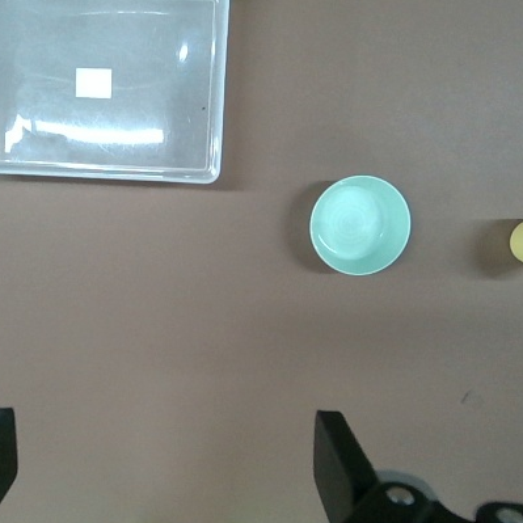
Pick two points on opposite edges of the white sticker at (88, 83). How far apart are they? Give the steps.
Real span: about 4.5 cm
Edges: (75, 83), (110, 83)
Span in the image = 110 - 75 = 35 px
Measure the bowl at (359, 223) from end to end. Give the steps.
Real span: about 11.9 cm
Edges: (309, 225), (409, 225)
Span in the image = 409 - 309 = 100 px
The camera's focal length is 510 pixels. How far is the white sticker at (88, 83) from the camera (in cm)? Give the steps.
Depth = focal length * real span / span in the image = 510 * 4.5 / 35 = 65.6 cm
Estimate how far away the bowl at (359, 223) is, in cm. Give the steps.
Depth = focal length * real span / span in the image = 510 * 11.9 / 100 = 60.7 cm
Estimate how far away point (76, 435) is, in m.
0.700
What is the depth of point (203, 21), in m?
0.622
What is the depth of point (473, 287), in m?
0.656
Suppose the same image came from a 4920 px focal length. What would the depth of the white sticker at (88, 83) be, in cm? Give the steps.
Depth = focal length * real span / span in the image = 4920 * 4.5 / 35 = 632.6 cm
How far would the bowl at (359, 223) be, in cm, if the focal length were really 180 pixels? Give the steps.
Depth = focal length * real span / span in the image = 180 * 11.9 / 100 = 21.4 cm
